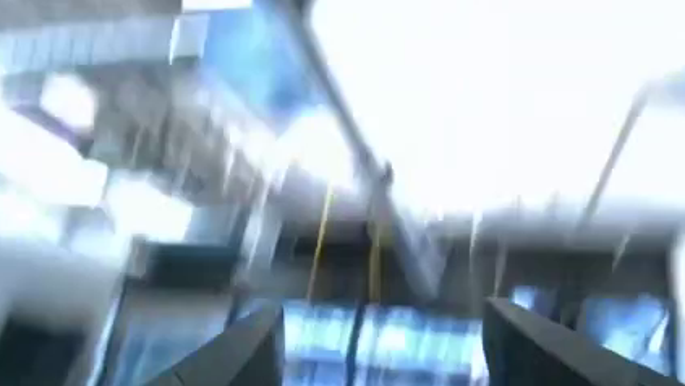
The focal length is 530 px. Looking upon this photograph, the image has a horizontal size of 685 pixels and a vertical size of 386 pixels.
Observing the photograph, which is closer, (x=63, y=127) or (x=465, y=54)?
(x=465, y=54)

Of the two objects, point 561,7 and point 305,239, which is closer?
point 561,7

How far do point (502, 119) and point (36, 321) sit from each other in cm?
332.2

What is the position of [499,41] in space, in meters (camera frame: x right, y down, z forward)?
(0.772, -0.742, 2.656)

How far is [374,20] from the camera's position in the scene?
253.9 centimetres

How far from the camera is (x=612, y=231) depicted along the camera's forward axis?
12.458 ft

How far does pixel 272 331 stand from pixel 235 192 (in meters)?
3.693

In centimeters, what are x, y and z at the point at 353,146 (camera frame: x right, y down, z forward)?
(5.9, -24.3, 284.7)

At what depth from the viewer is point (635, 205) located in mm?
3712

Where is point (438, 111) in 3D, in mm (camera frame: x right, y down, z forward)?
(554, -471, 3109)

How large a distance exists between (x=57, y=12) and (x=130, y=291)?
214.5 cm

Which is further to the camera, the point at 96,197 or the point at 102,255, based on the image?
the point at 102,255

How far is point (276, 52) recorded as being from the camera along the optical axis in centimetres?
265.7

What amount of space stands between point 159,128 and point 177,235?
3.216 feet

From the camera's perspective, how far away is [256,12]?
2.445 meters

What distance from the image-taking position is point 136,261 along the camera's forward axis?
4081 millimetres

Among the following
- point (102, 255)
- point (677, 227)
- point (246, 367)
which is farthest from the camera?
point (102, 255)

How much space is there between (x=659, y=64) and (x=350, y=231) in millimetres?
2349

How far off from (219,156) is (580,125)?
2254mm

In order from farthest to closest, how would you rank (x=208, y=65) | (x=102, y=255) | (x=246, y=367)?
(x=102, y=255) → (x=208, y=65) → (x=246, y=367)

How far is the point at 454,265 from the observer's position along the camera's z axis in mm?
3912

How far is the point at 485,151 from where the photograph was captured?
3428mm

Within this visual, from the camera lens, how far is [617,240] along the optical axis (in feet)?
12.729
